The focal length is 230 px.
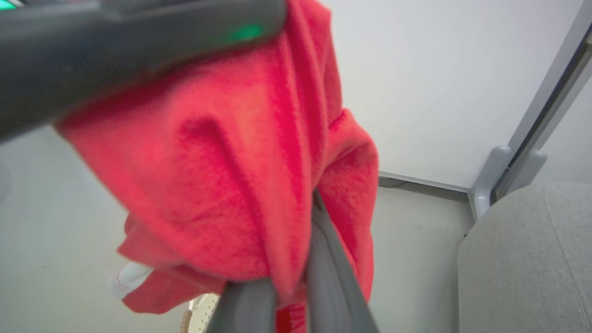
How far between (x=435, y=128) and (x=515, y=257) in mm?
389

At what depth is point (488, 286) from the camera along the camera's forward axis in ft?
1.072

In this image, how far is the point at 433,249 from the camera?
0.616 meters

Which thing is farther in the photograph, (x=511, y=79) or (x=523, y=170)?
(x=523, y=170)

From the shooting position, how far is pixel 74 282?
0.601 m

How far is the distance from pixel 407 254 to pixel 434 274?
0.078 meters

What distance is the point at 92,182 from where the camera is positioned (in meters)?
0.923

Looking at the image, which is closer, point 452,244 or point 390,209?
point 452,244

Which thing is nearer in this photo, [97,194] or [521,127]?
[521,127]

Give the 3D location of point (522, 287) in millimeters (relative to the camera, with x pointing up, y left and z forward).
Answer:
(-154, -286, 264)

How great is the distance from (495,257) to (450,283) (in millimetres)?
269

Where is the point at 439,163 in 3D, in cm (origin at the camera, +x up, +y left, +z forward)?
(0.3, -42.9, 66.3)

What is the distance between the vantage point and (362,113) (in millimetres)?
656

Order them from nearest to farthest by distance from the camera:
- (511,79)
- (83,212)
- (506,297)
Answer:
(506,297)
(511,79)
(83,212)

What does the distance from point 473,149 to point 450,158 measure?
0.062 m

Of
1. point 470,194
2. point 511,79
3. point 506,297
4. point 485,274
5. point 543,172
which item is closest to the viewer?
point 506,297

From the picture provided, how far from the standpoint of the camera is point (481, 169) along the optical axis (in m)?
0.622

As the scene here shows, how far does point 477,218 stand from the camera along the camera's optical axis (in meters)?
0.610

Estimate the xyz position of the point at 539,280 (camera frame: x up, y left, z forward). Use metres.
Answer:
(-0.139, -0.293, 0.249)

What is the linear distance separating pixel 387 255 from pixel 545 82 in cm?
53.5

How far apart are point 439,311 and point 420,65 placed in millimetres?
575

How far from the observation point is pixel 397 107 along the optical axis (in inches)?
23.91

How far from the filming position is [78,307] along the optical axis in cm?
55.0
